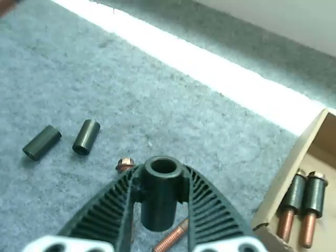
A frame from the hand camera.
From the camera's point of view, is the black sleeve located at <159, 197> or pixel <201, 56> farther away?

pixel <201, 56>

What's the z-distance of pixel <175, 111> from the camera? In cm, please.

29.4

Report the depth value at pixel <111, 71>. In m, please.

0.324

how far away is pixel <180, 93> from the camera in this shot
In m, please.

0.312

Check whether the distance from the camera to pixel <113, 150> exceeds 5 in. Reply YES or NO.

YES.

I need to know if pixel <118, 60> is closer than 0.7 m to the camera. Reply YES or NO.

YES.

